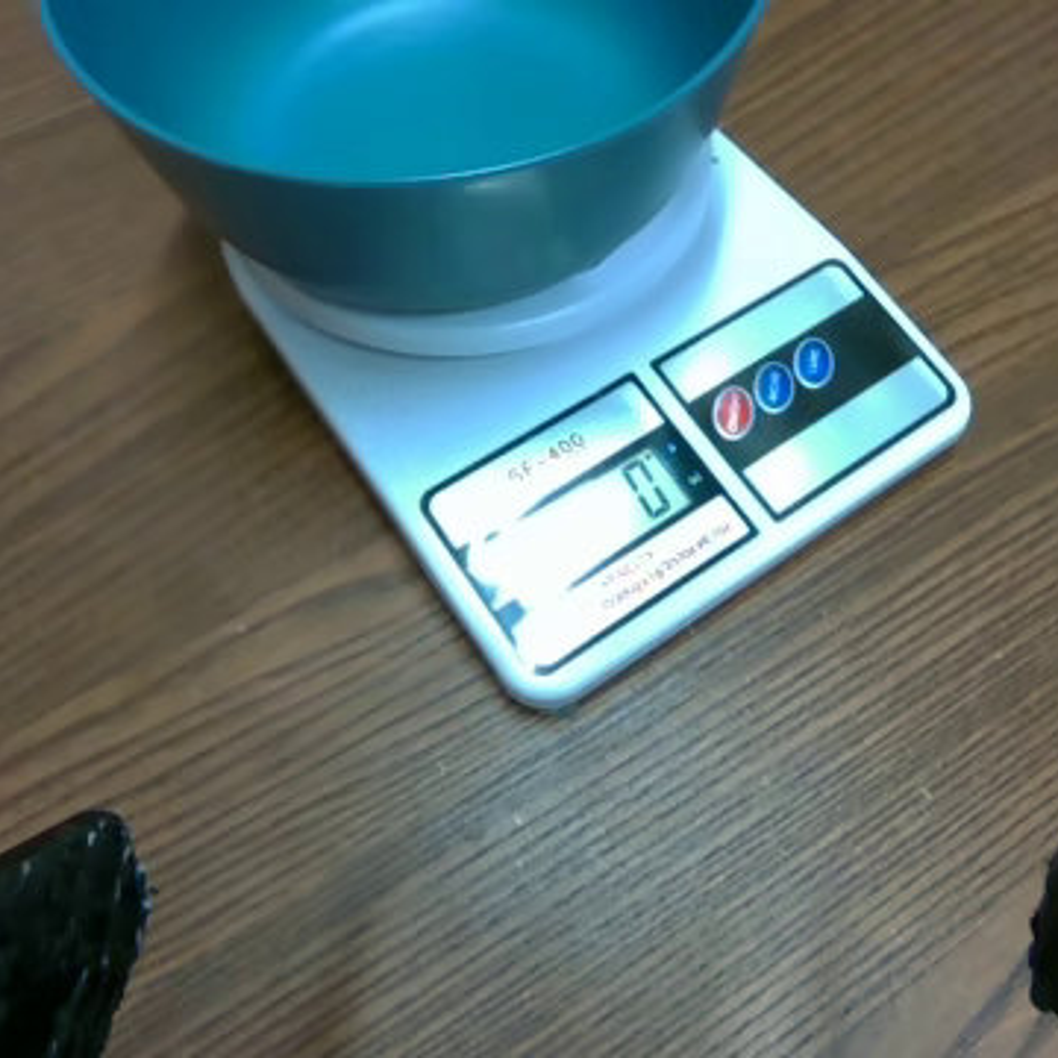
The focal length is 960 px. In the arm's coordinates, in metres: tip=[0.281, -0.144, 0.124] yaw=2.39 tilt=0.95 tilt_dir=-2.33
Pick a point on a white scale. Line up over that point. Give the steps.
White scale: at (615, 436)
Going straight down, the gripper lands at: (598, 964)
Gap right in the picture: about 0.003 m
Gap up in the picture: about 0.124 m
Picture right, in the arm's axes = (cos(yaw), sin(yaw)) = (cos(2.39), sin(2.39)) = (-0.731, 0.683)
Picture up, in the arm's axes = (-sin(yaw), cos(yaw)) = (-0.683, -0.731)
Move = gap right * picture right + gap up * picture up = 0.003 * (-0.731, 0.683) + 0.124 * (-0.683, -0.731) = (-0.087, -0.089) m
Target = tip + move = (0.281, -0.144) + (-0.087, -0.089) = (0.194, -0.233) m
Distance to move = sqrt((-0.087)^2 + (-0.089)^2) = 0.124 m
Lined up already (within 0.02 m)? 0.124 >= 0.02, so no
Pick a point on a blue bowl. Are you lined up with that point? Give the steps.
Blue bowl: at (424, 148)
Going straight down, the gripper lands at: (598, 964)
Gap right in the picture: about -0.052 m
Gap up in the picture: about 0.207 m
Picture right, in the arm's axes = (cos(yaw), sin(yaw)) = (cos(2.39), sin(2.39)) = (-0.731, 0.683)
Picture up, in the arm's axes = (-sin(yaw), cos(yaw)) = (-0.683, -0.731)
Move = gap right * picture right + gap up * picture up = -0.052 * (-0.731, 0.683) + 0.207 * (-0.683, -0.731) = (-0.103, -0.187) m
Target = tip + move = (0.281, -0.144) + (-0.103, -0.187) = (0.178, -0.331) m
Distance to move = sqrt((-0.103)^2 + (-0.187)^2) = 0.213 m
Lined up (within 0.02 m)? 0.213 >= 0.02, so no
